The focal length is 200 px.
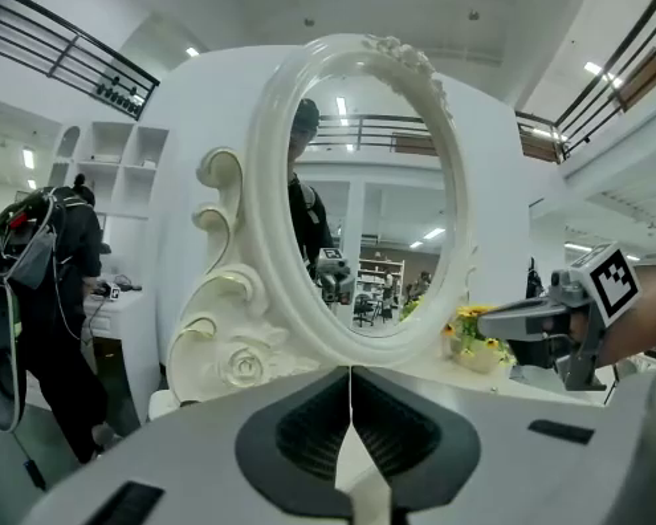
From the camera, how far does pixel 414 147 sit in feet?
9.241

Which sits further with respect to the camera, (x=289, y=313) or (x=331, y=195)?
(x=331, y=195)

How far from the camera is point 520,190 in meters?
0.645

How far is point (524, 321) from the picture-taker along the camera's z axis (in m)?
0.147

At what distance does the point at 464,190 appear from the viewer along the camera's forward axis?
1.463 feet

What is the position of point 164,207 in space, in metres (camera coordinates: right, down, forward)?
(-1.162, -0.396, 1.215)

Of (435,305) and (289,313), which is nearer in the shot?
(289,313)

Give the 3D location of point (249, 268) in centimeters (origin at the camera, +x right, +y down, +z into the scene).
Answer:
(-8.5, 0.6, 21.3)

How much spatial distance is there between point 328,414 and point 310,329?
166mm

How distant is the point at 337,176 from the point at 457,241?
9.343 ft

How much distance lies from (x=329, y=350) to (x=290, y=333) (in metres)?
0.060

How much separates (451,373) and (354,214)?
283.6cm

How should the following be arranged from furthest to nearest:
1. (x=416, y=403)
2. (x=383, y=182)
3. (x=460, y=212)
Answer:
(x=383, y=182), (x=460, y=212), (x=416, y=403)

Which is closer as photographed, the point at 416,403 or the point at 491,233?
the point at 416,403

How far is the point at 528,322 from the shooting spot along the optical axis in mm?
144

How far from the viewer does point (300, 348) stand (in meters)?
0.246

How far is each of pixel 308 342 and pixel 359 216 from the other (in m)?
2.936

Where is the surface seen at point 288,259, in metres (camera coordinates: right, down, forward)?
(-0.045, -0.004, 0.225)

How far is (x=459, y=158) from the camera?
435 mm

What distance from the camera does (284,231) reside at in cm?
22.2

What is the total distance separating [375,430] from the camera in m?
0.076

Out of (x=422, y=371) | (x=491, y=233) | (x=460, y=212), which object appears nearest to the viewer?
(x=422, y=371)

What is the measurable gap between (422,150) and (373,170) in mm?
917
